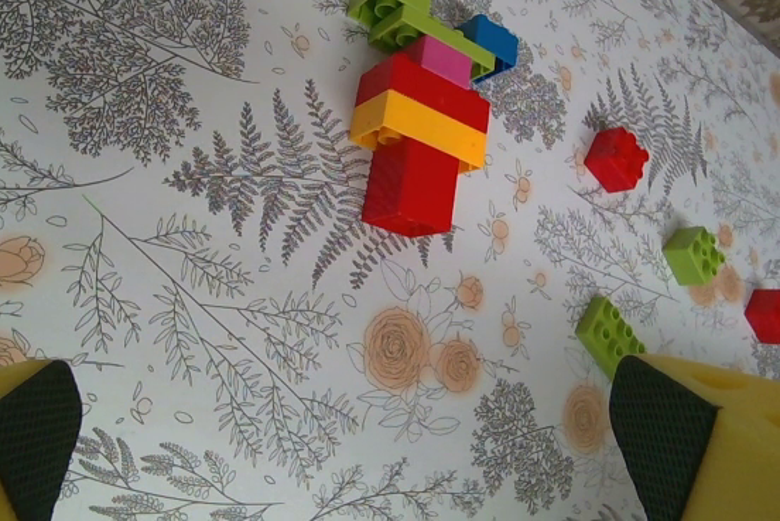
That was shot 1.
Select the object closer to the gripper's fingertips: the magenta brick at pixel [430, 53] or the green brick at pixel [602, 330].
the magenta brick
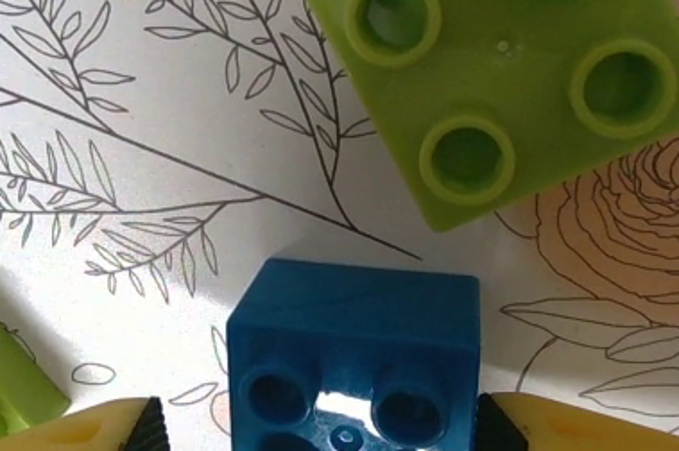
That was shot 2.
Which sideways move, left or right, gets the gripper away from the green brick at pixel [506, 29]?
left
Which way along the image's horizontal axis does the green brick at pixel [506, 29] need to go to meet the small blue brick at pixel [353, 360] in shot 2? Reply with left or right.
left
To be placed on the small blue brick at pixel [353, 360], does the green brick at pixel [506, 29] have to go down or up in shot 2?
down
